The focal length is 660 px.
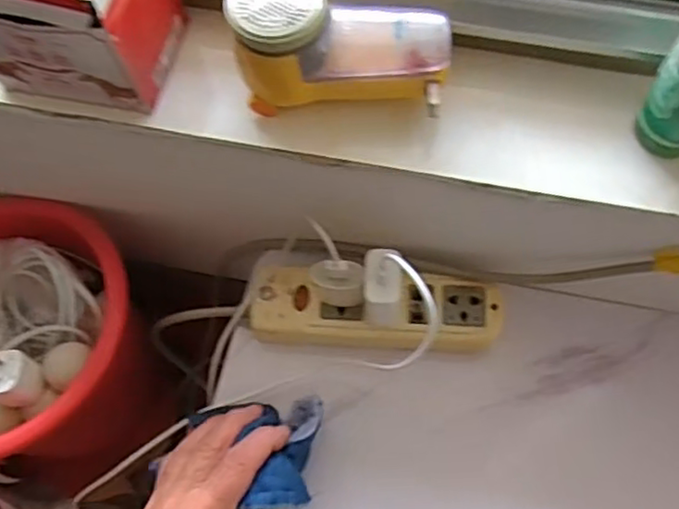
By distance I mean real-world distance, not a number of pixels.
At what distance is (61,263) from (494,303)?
0.341 metres

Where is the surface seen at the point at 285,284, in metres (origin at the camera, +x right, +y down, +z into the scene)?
(-0.040, 0.023, 0.499)

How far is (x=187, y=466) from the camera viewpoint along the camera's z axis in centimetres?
42.4

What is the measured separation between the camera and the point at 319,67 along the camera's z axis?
1.287 feet

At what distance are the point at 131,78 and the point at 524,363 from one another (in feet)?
1.141

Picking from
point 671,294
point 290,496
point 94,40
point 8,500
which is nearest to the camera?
point 94,40

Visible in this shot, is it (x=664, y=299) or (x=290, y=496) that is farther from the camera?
(x=664, y=299)

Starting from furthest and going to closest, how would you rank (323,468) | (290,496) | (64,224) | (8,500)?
(8,500) → (64,224) → (323,468) → (290,496)

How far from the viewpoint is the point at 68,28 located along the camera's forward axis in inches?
14.04

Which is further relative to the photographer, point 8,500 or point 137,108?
point 8,500

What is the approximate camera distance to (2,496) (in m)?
0.621

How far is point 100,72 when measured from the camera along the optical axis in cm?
39.4

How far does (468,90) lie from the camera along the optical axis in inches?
17.66

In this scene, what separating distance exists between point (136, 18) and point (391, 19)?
5.78 inches

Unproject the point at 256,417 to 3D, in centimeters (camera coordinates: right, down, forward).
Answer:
(-5.7, 11.4, 45.9)

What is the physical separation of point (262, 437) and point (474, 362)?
0.596ft

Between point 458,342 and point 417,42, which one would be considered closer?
point 417,42

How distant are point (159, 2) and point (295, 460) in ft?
0.994

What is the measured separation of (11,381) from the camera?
0.492 meters

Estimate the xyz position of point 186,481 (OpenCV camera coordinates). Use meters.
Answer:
(-0.096, 0.143, 0.414)

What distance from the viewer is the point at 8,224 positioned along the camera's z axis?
57.3 cm

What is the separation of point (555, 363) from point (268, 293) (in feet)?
0.759

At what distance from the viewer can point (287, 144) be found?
0.440 metres
